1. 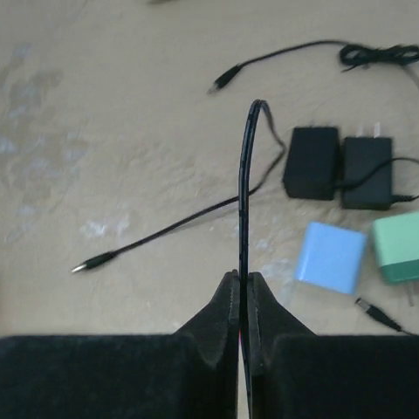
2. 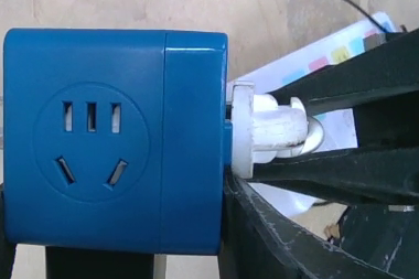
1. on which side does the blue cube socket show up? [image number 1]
right
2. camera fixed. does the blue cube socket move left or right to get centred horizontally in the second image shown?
right
